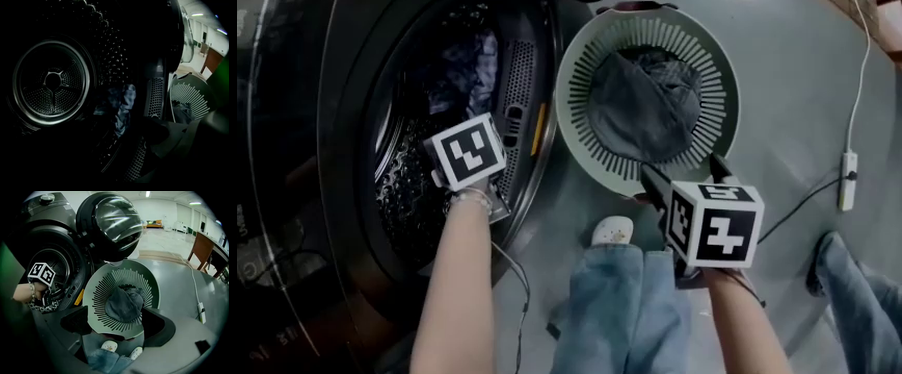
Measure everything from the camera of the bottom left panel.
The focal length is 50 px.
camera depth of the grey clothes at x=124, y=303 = 31.6 cm
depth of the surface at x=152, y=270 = 50.1 cm
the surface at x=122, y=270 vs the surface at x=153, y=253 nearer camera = the surface at x=122, y=270
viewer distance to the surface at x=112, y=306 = 35.0 cm
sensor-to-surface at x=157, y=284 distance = 15.1 cm
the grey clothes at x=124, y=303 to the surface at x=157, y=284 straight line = 22.4 cm
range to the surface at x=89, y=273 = 30.4 cm
